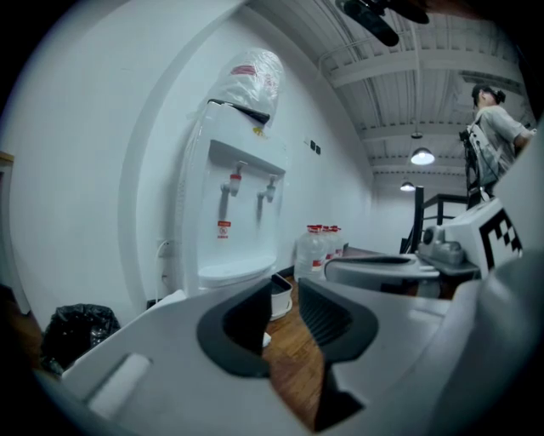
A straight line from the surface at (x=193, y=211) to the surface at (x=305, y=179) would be 1105 millimeters long.
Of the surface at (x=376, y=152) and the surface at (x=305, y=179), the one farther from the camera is the surface at (x=376, y=152).
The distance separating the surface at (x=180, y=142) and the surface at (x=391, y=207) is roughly 4979 millimeters.
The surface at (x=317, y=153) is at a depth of 1278 millimeters.
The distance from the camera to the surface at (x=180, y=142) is 471 millimeters.
